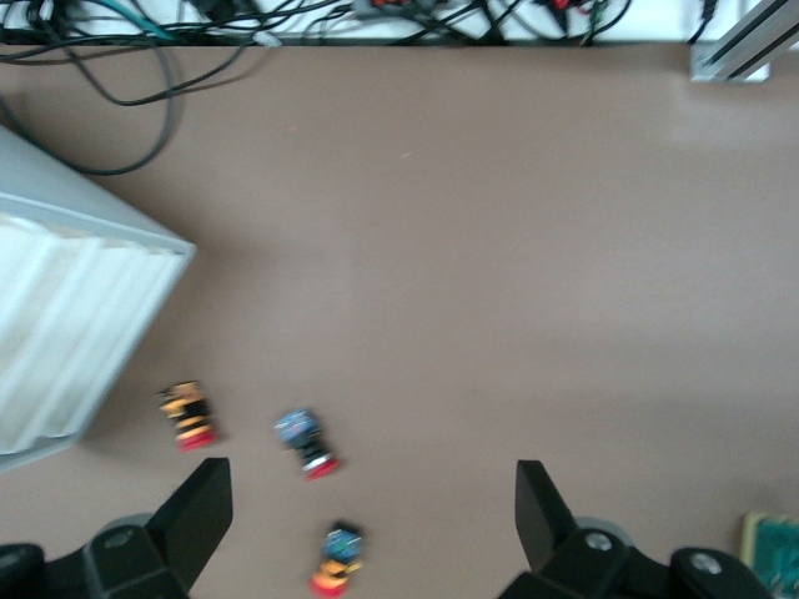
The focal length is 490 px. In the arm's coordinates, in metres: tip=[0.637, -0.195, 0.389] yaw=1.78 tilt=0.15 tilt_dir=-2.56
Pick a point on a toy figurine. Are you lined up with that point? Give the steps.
Toy figurine: at (302, 439)
Where the gripper would land: (414, 375)
Gap right in the image ≈ -0.126 m
Gap up in the image ≈ -0.069 m
Image right, in the arm's axes = (cos(yaw), sin(yaw)) = (cos(1.78), sin(1.78)) = (-0.208, 0.978)
Image up, in the arm's axes = (-sin(yaw), cos(yaw)) = (-0.978, -0.208)
Move = gap right × image right + gap up × image up = -0.126 × (-0.208, 0.978) + (-0.069) × (-0.978, -0.208) = (0.094, -0.109) m
Target = tip + move = (0.637, -0.195) + (0.094, -0.109) = (0.731, -0.304) m
Length of the move = √(0.094² + (-0.109)²) = 0.144 m
Lined up (within 0.02 m)? 0.144 ≥ 0.02, so no
